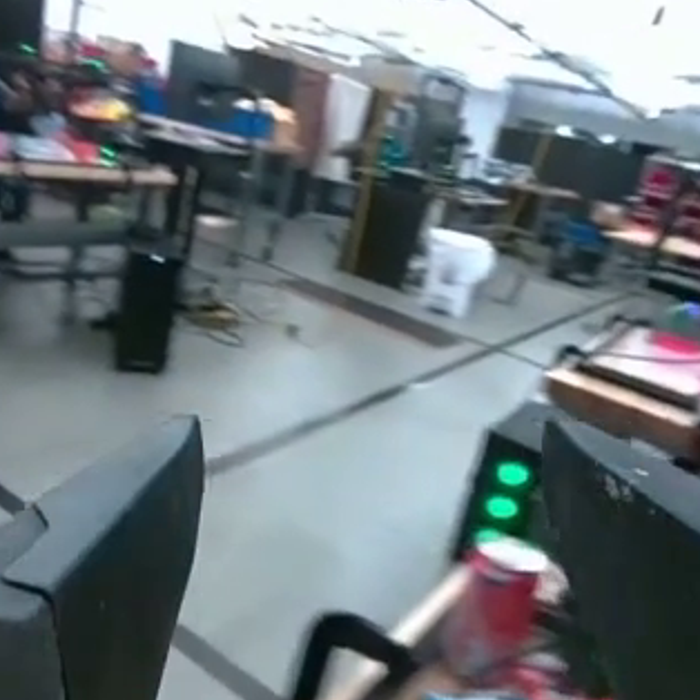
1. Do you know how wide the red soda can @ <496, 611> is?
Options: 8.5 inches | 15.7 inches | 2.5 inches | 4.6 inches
2.5 inches
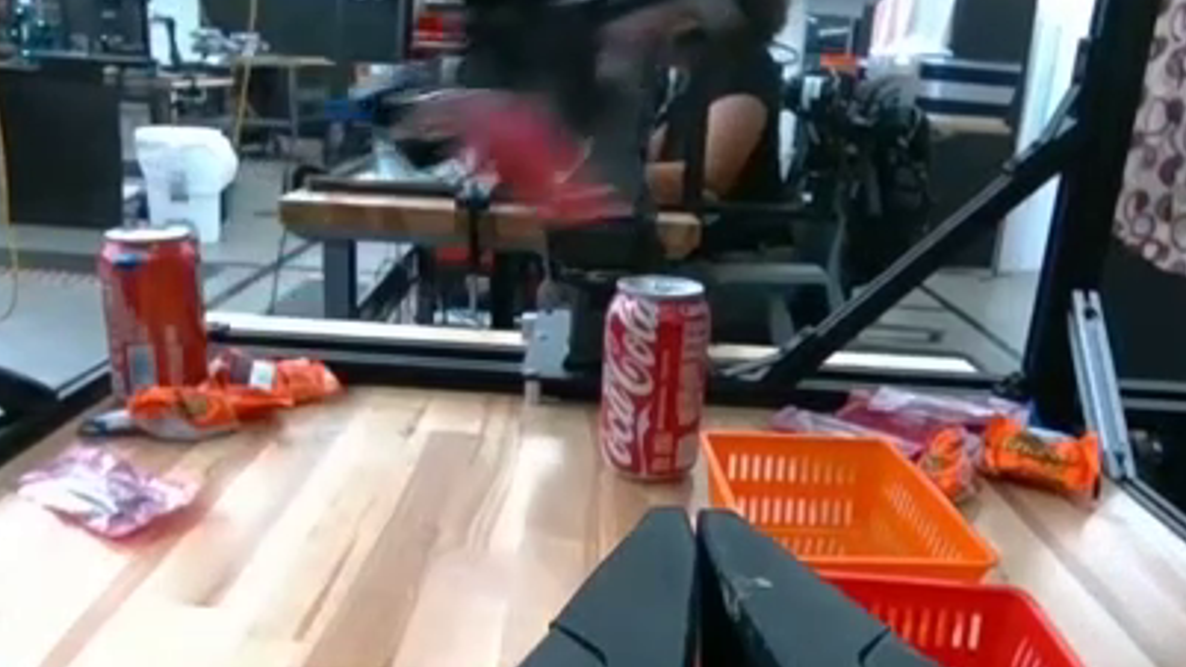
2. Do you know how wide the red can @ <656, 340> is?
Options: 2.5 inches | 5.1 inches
2.5 inches
